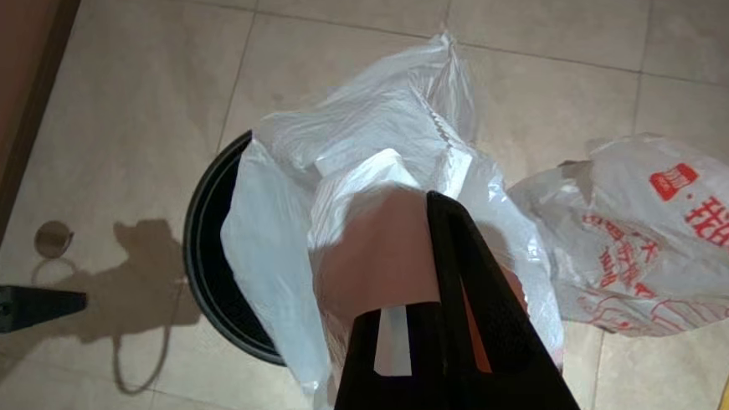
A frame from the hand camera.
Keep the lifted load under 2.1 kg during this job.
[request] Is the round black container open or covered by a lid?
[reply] It is open, with no lid on it.
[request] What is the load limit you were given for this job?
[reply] Under 2.1 kg
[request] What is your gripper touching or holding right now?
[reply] A thin white plastic bag
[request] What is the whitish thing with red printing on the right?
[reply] It is a plastic bag with red lettering on it.
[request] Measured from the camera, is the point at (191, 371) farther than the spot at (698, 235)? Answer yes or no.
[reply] Yes
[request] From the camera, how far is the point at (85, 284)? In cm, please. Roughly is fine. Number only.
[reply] 85
